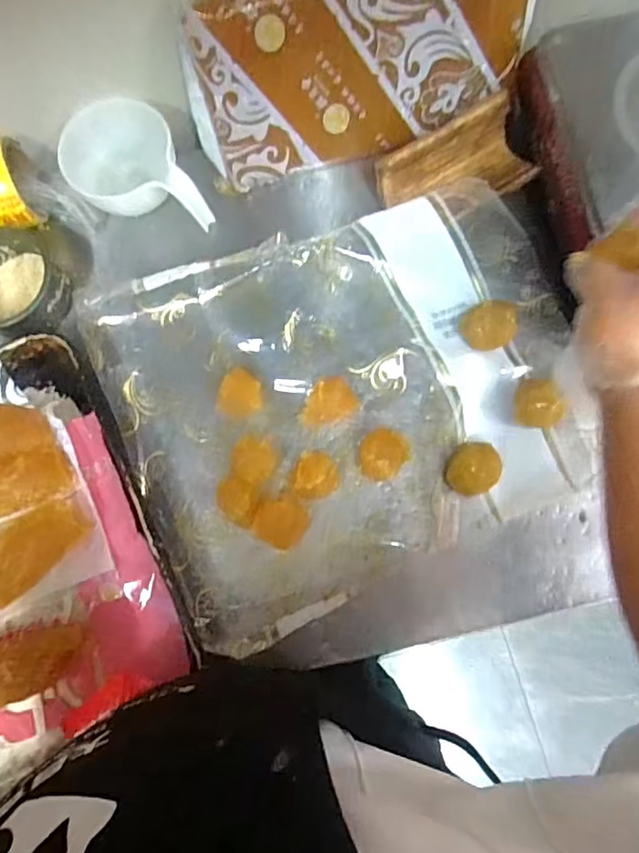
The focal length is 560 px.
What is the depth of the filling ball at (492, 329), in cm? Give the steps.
Endpoints: (458, 325), (517, 325)
True size ~ 6.1 cm
Apparent size = 517 - 458 = 59 px
Depth = focal length * true size / apparent size = 560 * 6.1 / 59 = 57.9 cm
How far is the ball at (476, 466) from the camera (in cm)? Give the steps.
Endpoints: (444, 469), (502, 469)
True size ~ 5.7 cm
Apparent size = 502 - 444 = 58 px
Depth = focal length * true size / apparent size = 560 * 5.7 / 58 = 55.0 cm
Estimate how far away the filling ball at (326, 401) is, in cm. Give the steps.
Endpoints: (304, 401), (359, 401)
True size ~ 5.6 cm
Apparent size = 359 - 304 = 55 px
Depth = focal length * true size / apparent size = 560 * 5.6 / 55 = 57.0 cm
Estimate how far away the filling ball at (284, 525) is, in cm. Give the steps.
Endpoints: (296, 498), (268, 544)
True size ~ 5.4 cm
Apparent size = sqrt((296 - 268)**2 + (544 - 498)**2) = 54 px
Depth = focal length * true size / apparent size = 560 * 5.4 / 54 = 56.0 cm
